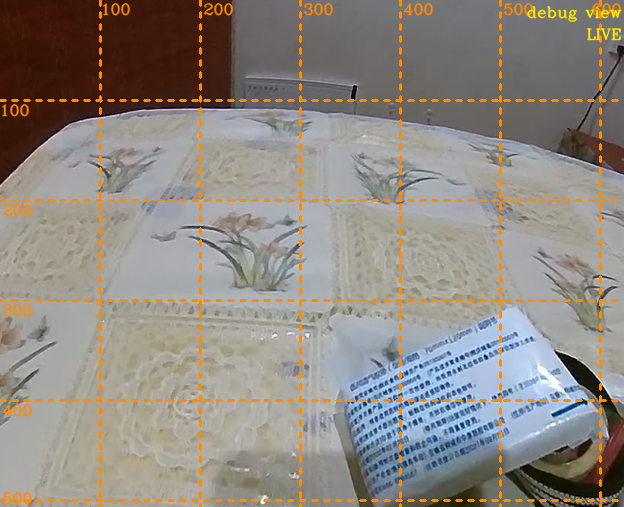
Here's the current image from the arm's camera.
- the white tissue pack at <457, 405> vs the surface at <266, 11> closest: The white tissue pack at <457, 405>.
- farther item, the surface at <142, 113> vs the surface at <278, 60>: The surface at <278, 60>.
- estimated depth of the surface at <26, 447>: 14.4 cm.
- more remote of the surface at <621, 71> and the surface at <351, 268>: The surface at <621, 71>.
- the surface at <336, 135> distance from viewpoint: 39.7 cm.
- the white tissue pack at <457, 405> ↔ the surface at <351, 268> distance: 11.7 cm.
